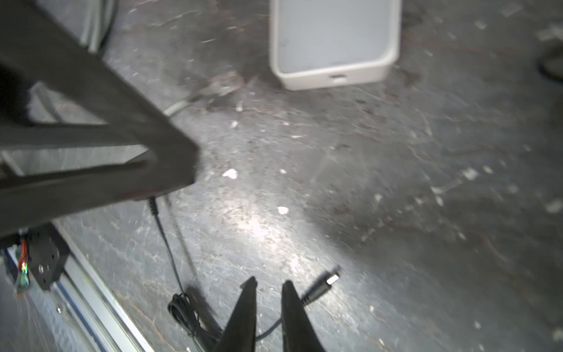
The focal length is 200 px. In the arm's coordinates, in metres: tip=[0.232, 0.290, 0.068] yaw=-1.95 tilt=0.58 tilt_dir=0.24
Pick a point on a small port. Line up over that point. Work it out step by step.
Small port: at (336, 78)
Where the gripper would land: (295, 248)
Offset right in the image: about 0.030 m
Offset up in the image: about 0.109 m
Image right, in the arm's axes = (cos(yaw), sin(yaw)) = (cos(-1.95), sin(-1.95)) = (-0.370, -0.929)
Image up, in the arm's axes = (-sin(yaw), cos(yaw)) = (0.929, -0.370)
Move = offset right * image right + offset up * image up = 0.030 * (-0.370, -0.929) + 0.109 * (0.929, -0.370) = (0.090, -0.068) m
New position = tip + move = (0.232, 0.290) + (0.090, -0.068) = (0.322, 0.222) m
Distance to move = sqrt(0.090^2 + (-0.068)^2) = 0.113 m
Lined up before the move (within 0.02 m)? 0.113 >= 0.02, so no
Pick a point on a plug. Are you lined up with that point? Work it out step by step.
Plug: at (322, 284)
Where the gripper would land: (295, 248)
Offset right in the image: about 0.020 m
Offset up in the image: about -0.022 m
Image right, in the arm's axes = (cos(yaw), sin(yaw)) = (cos(-1.95), sin(-1.95)) = (-0.370, -0.929)
Image up, in the arm's axes = (-sin(yaw), cos(yaw)) = (0.929, -0.370)
Move = offset right * image right + offset up * image up = 0.020 * (-0.370, -0.929) + (-0.022) * (0.929, -0.370) = (-0.028, -0.010) m
New position = tip + move = (0.232, 0.290) + (-0.028, -0.010) = (0.204, 0.280) m
Distance to move = sqrt((-0.028)^2 + (-0.010)^2) = 0.030 m
Lined up (within 0.02 m)? 0.030 >= 0.02, so no
